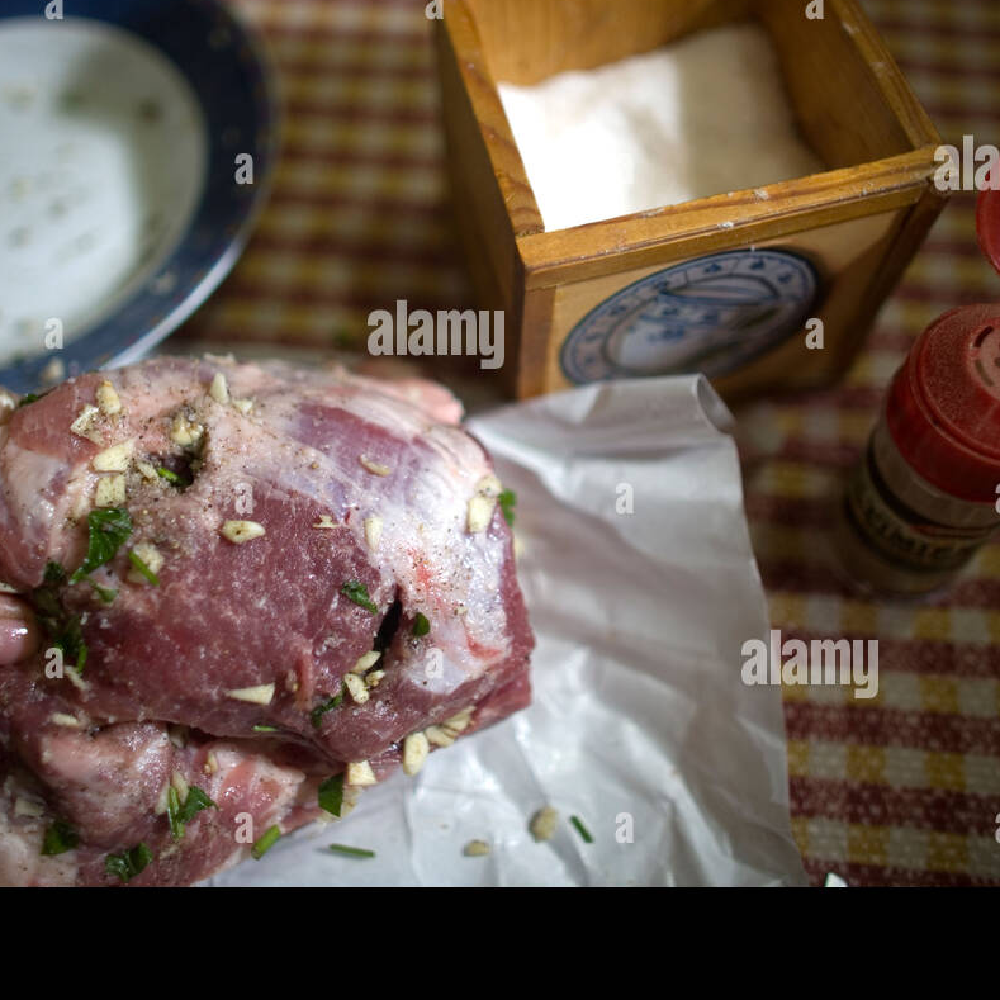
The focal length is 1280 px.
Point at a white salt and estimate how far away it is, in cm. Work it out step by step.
Position in the image: (657, 127)
Endpoints: (522, 153), (788, 104)
Span in the image = √((788 − 522)² + (153 − 104)²) = 270 px
True span ≈ 8.6 cm
Depth = focal length × true span ÷ span in the image = 1280 × 8.6 ÷ 270 = 40.8 cm
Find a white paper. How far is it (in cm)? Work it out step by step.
Position in the image: (601, 674)
Endpoints: (522, 882), (710, 387)
Span in the image = √((710 − 522)² + (882 − 387)²) = 529 px
True span ≈ 15.3 cm
Depth = focal length × true span ÷ span in the image = 1280 × 15.3 ÷ 529 = 37.0 cm
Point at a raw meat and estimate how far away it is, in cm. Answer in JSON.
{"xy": [166, 654], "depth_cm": 31.0}
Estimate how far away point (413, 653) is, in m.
0.321
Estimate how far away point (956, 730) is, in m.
0.381
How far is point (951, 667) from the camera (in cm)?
39.0
